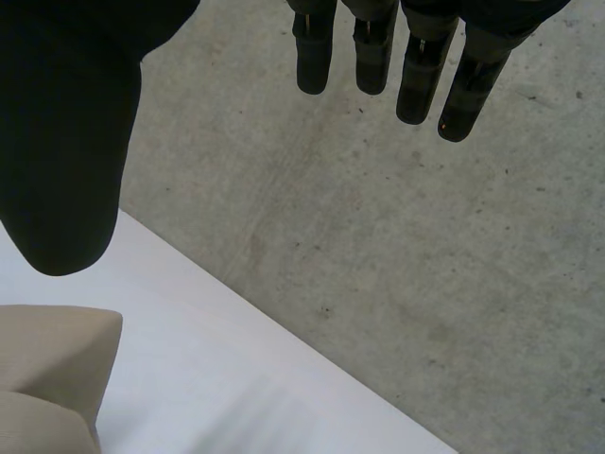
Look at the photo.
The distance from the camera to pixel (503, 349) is 60.6 centimetres.
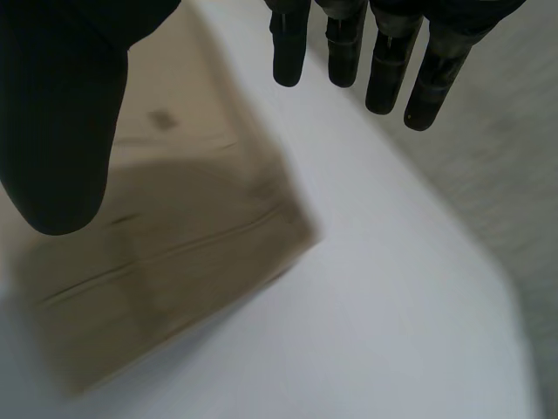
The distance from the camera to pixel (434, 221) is 59.7 centimetres.
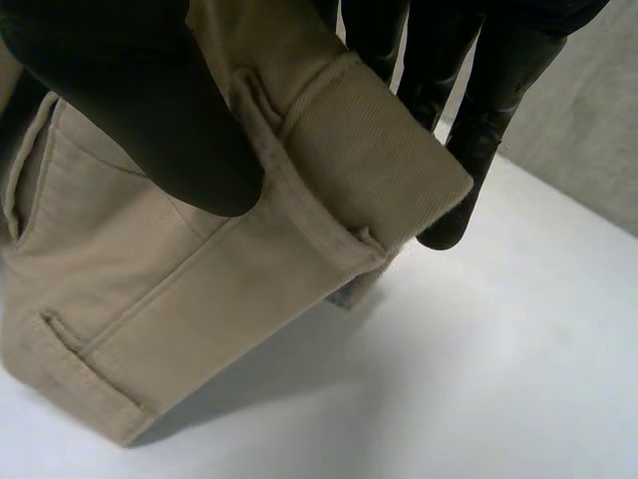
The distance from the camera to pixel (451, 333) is 27.0 centimetres.
